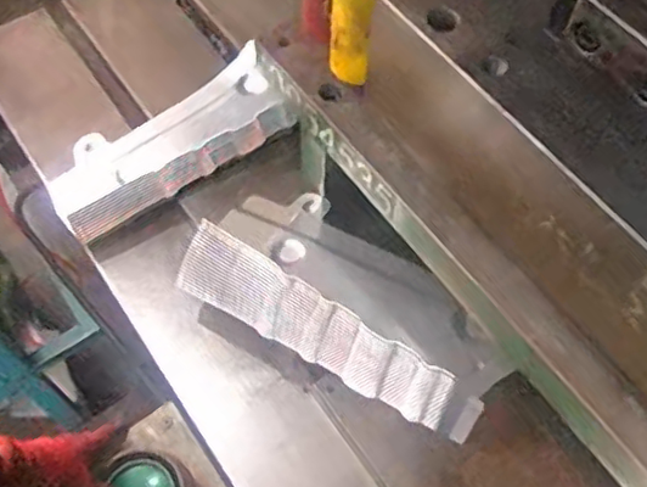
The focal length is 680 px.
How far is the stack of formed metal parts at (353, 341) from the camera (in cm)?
58.7
